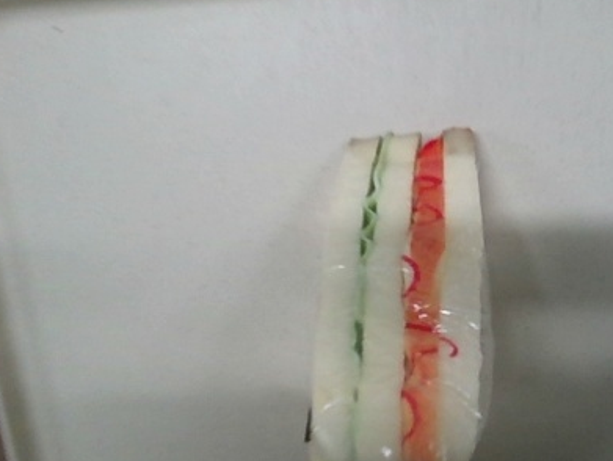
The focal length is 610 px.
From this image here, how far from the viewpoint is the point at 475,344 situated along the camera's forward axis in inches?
5.92

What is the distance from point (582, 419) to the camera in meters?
0.224

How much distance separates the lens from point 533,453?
231mm

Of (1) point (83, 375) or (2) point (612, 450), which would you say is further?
(1) point (83, 375)

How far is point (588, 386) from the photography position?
0.725 ft

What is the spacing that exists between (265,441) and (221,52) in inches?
6.19

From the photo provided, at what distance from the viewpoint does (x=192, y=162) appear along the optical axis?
0.799ft

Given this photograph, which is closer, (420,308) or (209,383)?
(420,308)

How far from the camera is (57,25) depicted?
0.247 metres

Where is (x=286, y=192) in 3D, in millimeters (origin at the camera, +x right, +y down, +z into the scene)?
(-7, -14, 237)

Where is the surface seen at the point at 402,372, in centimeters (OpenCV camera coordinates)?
(2.4, 3.5, 14.8)

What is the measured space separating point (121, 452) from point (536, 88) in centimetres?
23.1

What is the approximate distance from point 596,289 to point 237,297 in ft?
0.459

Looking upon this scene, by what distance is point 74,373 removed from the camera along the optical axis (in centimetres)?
27.3

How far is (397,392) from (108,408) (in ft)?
0.563

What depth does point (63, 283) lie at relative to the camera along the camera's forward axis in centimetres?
26.6

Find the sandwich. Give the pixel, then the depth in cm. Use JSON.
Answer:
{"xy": [398, 373], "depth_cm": 14.8}

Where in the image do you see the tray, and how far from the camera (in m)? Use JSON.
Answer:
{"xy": [113, 138], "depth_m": 0.249}

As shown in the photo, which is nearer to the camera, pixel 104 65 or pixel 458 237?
pixel 458 237
